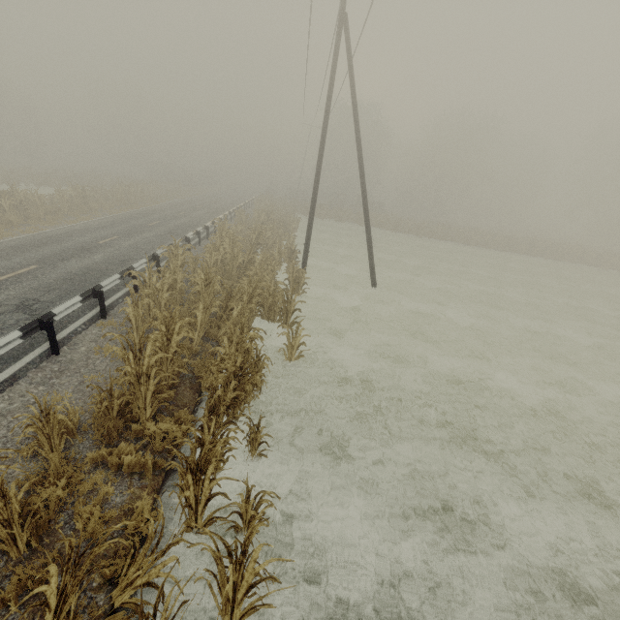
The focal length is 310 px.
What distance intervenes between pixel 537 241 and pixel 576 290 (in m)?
14.3

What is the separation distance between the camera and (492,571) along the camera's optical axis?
4809 millimetres

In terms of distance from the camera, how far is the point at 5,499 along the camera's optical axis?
338 centimetres

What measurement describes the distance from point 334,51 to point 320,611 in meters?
16.7

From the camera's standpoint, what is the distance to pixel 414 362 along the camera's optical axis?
34.1ft

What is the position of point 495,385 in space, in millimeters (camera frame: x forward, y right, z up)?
(9828, 5882, -2380)

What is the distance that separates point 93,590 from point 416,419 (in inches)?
263

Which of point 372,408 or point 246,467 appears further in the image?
point 372,408

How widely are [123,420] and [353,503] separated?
14.5 ft

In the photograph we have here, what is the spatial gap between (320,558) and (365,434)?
2.83 meters

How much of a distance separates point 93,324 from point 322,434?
6991mm

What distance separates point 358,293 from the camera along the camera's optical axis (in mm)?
16344

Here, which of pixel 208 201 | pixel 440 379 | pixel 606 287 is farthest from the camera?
pixel 208 201

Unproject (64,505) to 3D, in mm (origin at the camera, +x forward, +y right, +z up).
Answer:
(4309, -3413, -2713)

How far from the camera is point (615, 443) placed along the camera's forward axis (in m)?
8.06

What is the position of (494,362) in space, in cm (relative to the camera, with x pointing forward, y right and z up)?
(1119, 666, -191)

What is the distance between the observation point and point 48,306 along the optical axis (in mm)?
8891

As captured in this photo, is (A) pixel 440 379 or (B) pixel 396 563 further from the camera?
(A) pixel 440 379

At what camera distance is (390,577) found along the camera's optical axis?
451 centimetres

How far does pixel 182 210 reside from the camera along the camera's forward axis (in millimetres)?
27984

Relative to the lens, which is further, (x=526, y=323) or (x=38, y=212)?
(x=38, y=212)

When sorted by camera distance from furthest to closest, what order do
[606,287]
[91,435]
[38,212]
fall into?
[606,287], [38,212], [91,435]
